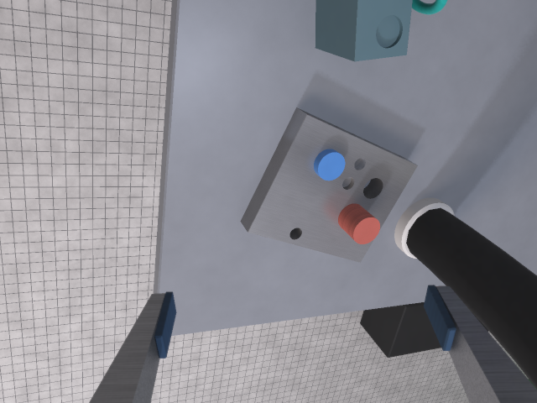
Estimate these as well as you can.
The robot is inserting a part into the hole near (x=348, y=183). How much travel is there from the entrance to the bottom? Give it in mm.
7
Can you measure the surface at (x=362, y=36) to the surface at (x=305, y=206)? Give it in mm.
201
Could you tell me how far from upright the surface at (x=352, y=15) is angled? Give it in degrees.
1
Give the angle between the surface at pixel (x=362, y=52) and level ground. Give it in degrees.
0
